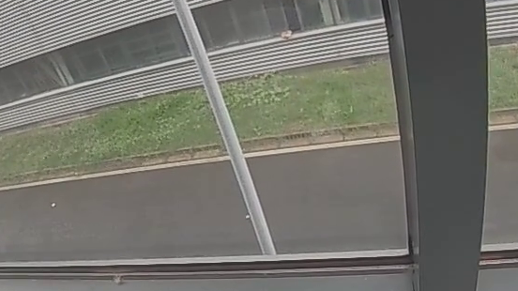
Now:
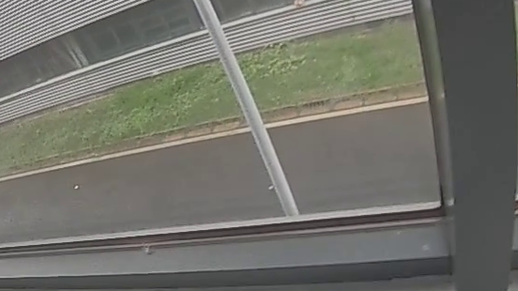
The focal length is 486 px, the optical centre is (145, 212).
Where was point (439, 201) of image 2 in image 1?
[407, 248]
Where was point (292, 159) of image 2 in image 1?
[268, 191]
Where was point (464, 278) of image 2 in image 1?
out of view
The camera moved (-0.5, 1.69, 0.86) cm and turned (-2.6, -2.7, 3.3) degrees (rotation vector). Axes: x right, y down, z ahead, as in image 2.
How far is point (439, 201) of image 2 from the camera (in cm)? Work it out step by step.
Match in image 1: (407, 248)
Lens distortion: too large to triangulate
Depth: about 61.4 cm
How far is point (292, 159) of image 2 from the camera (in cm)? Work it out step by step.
Match in image 1: (268, 191)
Lens distortion: small
Without the rotation = (268, 191) rotated by (2.6, 2.7, -3.3) degrees = (291, 161)
Parallax in y = 161 - 159 = 2 px, too small to triangulate
Depth: about 65.3 cm
